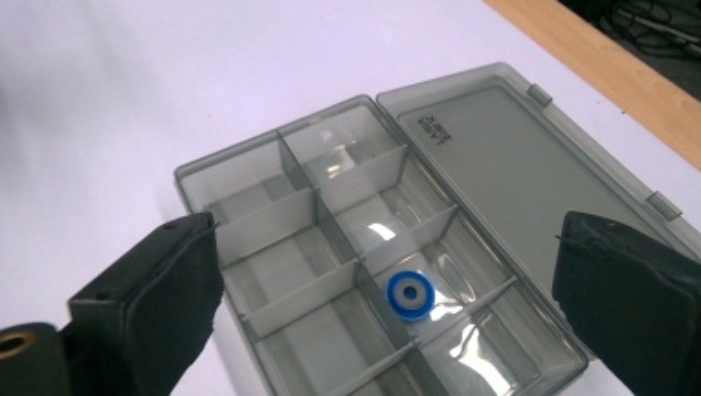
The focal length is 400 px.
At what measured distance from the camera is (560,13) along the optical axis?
16.50 inches

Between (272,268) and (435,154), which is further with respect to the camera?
(435,154)

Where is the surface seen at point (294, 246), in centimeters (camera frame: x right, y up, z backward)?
(-3.5, -3.0, -24.8)

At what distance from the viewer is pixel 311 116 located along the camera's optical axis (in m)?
0.253

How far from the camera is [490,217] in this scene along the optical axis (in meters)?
0.259

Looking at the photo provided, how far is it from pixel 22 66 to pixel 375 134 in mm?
290

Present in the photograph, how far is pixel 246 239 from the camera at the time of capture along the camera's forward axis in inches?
8.90

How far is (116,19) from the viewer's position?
1.178 feet

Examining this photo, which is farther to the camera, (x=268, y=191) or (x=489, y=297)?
(x=268, y=191)

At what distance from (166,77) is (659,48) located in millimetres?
1658

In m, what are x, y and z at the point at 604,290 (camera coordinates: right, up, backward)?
(0.049, -0.018, -0.076)

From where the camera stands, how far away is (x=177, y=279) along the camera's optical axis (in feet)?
0.231

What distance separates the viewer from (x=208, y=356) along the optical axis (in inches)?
8.34

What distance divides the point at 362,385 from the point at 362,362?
0.012 meters

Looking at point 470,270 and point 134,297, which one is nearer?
point 134,297

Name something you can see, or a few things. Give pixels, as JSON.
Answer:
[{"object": "small blue ring", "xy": [410, 294]}]

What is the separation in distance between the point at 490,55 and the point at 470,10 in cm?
6.9

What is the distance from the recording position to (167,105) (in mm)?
307
